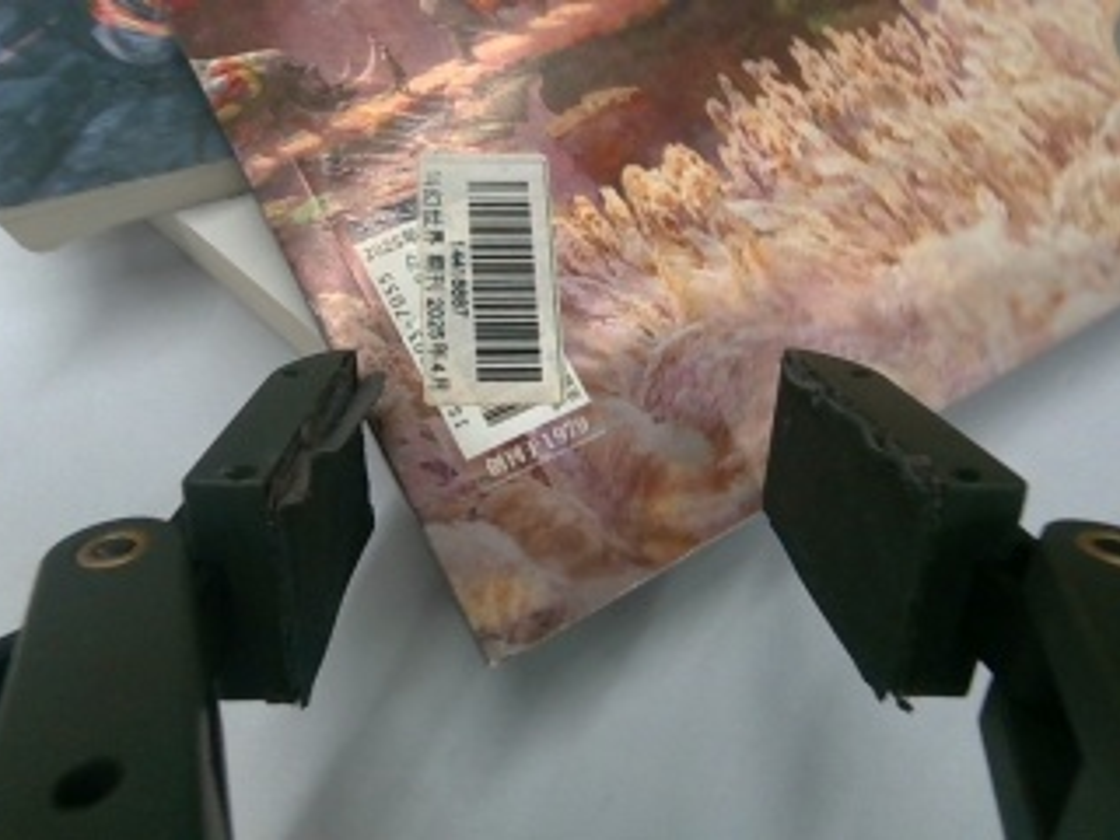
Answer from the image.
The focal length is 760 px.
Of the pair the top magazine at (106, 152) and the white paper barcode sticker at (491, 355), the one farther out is the top magazine.
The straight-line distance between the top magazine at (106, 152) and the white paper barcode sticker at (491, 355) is 7.3 centimetres.
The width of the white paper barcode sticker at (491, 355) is 1.8 centimetres.
